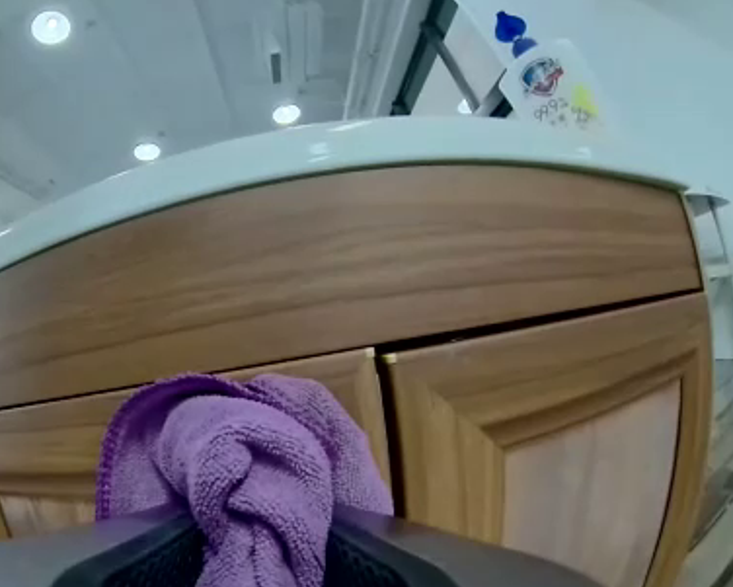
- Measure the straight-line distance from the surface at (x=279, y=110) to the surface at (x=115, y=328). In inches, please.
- About 250.1 inches, straight-line.
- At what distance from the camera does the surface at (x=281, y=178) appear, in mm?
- About 113 millimetres.
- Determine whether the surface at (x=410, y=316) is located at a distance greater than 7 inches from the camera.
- no
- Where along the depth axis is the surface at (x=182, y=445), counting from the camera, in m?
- 0.072 metres, roughly.
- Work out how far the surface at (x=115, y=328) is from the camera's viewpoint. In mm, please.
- Approximately 84 millimetres.
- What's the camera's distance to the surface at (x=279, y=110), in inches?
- The camera is 204.3 inches from the surface at (x=279, y=110).
